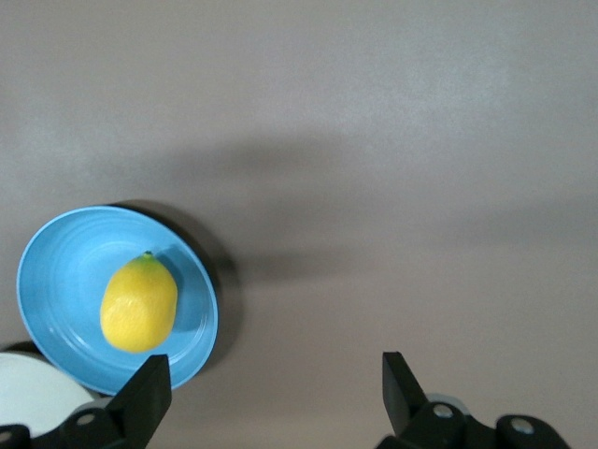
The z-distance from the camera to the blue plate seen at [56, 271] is 35.4 cm.
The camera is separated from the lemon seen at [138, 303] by 30.0 cm.
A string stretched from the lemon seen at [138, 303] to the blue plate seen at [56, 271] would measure 12.1 cm.
